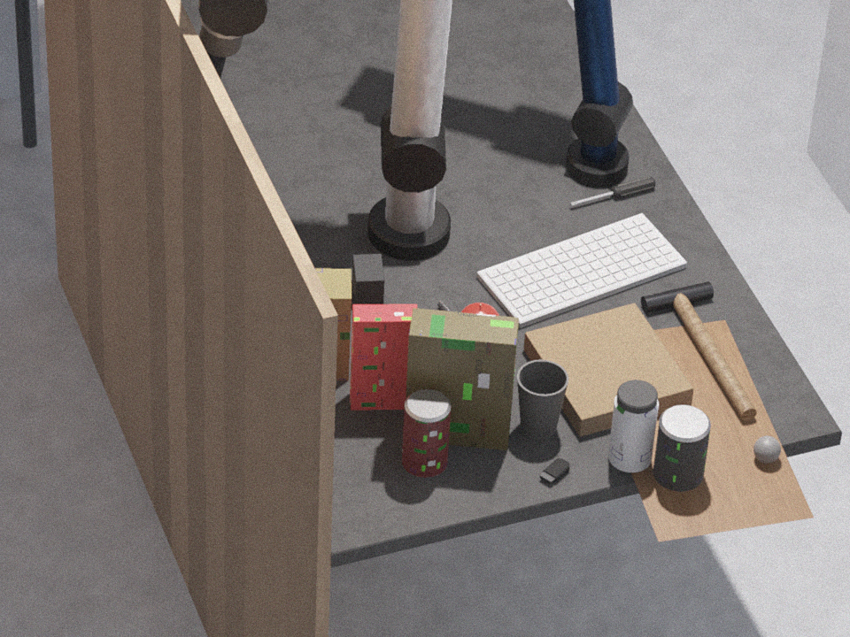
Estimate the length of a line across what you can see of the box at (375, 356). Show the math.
Physical span ~ 8.2 cm
Opposite edges: (351, 356), (407, 358)
Span in the image = sqrt((407 - 351)**2 + (358 - 356)**2) = 56 px
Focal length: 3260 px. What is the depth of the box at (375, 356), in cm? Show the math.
Depth = focal length * physical span / span in the image = 3260 * 8.2 / 56 = 477.4 cm
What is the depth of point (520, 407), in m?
4.734
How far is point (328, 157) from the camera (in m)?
5.204
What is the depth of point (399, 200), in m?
4.983
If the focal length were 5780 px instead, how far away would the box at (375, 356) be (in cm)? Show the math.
Depth = focal length * physical span / span in the image = 5780 * 8.2 / 56 = 846.4 cm
